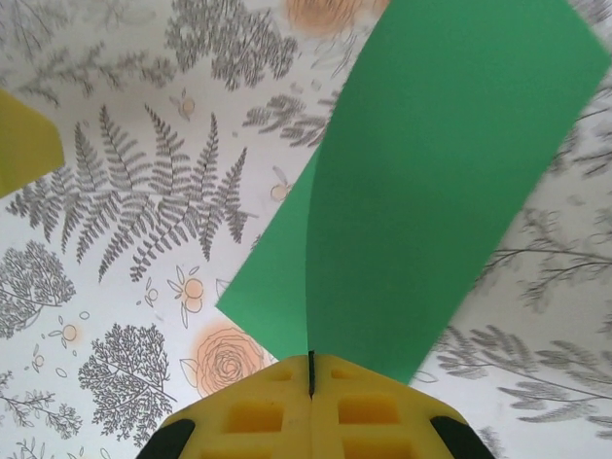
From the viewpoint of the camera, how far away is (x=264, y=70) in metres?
0.20

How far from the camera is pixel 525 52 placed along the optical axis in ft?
0.56

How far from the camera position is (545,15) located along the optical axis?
170 millimetres

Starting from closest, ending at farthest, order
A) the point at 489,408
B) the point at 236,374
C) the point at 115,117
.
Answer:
1. the point at 489,408
2. the point at 236,374
3. the point at 115,117

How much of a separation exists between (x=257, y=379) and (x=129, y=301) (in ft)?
0.51

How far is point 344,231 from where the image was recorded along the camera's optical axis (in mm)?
176

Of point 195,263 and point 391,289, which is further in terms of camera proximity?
point 195,263

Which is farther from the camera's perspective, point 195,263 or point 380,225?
point 195,263

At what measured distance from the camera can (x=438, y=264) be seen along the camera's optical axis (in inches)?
6.61

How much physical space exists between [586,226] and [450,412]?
0.14m

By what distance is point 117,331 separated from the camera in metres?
0.21

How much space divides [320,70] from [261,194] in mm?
71

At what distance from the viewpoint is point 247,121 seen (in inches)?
7.90

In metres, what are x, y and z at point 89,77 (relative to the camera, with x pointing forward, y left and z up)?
(0.228, 0.132, 0.092)

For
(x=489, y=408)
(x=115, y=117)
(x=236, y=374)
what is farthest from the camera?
(x=115, y=117)

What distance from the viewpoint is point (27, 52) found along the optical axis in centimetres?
24.1

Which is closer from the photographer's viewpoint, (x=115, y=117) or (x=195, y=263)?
(x=195, y=263)

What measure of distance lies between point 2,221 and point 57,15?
13.5 centimetres

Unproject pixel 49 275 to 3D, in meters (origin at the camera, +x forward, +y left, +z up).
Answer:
(0.221, 0.151, -0.027)

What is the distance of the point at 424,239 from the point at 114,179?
173 mm

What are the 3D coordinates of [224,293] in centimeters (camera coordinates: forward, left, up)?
(19.3, 4.2, -3.2)

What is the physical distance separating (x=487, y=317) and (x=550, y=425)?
0.160 ft

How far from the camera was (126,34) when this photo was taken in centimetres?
22.5
